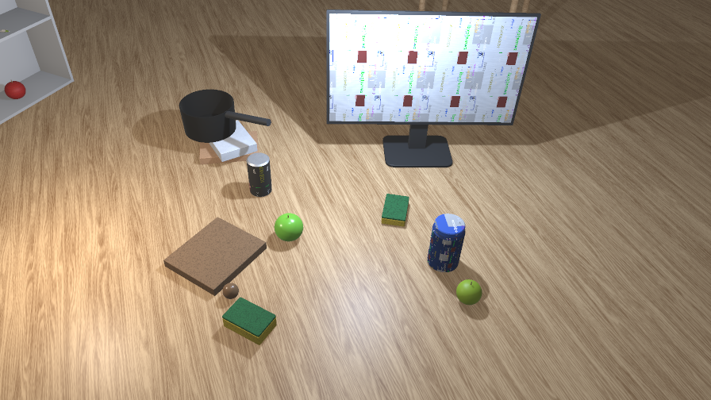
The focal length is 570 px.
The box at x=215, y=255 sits 1.49 meters from the camera.
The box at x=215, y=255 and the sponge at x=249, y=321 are 0.25 meters apart.
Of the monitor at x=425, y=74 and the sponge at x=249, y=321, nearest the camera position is the sponge.
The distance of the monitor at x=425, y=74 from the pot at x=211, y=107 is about 0.72 meters.
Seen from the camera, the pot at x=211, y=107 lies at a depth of 1.92 meters.
